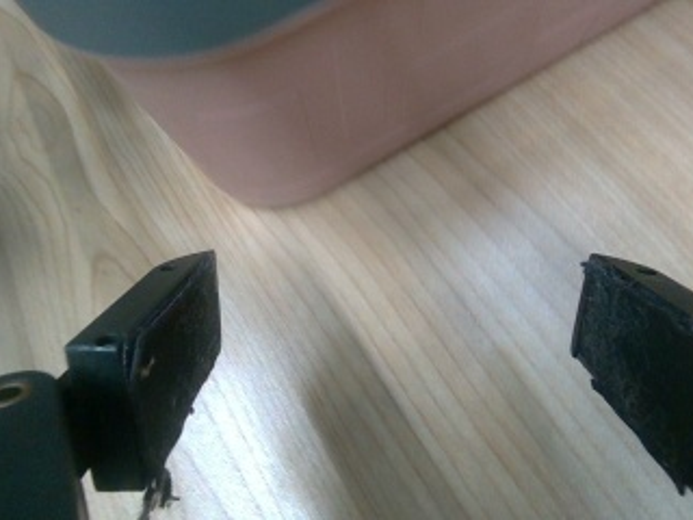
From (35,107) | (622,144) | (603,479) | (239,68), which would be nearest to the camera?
(239,68)

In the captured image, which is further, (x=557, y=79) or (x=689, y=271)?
(x=557, y=79)

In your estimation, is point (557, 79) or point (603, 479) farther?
point (557, 79)

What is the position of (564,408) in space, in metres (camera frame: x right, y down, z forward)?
(0.057, 0.039, 0.122)

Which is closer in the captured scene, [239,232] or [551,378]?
[551,378]

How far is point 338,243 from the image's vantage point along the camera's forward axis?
14.6cm

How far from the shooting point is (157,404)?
6.9 cm

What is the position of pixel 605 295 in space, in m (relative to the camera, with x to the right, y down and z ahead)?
(0.047, 0.006, 0.085)

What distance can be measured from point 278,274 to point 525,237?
0.246ft

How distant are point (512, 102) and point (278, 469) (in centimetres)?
13.5

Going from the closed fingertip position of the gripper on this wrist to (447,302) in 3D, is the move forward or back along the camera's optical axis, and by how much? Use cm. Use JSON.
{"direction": "forward", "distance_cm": 2.3}

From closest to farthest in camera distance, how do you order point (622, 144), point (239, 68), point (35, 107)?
point (239, 68)
point (622, 144)
point (35, 107)

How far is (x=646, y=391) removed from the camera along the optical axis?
0.245 feet

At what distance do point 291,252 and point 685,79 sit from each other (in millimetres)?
141

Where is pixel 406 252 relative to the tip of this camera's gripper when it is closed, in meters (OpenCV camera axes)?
(0.008, -0.009, 0.030)

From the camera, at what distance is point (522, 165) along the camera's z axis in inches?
5.83

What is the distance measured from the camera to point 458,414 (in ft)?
0.408

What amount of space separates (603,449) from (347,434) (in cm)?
6.5

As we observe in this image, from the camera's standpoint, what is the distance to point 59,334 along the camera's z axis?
5.71 inches

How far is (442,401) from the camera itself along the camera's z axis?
0.413 feet

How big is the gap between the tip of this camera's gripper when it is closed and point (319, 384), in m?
0.038

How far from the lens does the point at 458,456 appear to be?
121 mm

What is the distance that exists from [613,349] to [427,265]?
64 millimetres

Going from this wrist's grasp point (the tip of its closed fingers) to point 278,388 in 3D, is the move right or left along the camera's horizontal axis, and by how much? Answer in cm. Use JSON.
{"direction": "left", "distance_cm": 2.9}

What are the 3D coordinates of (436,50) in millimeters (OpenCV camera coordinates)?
(22, -52, 116)

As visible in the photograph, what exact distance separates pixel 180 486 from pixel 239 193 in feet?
0.273

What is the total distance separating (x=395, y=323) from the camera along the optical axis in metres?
0.135
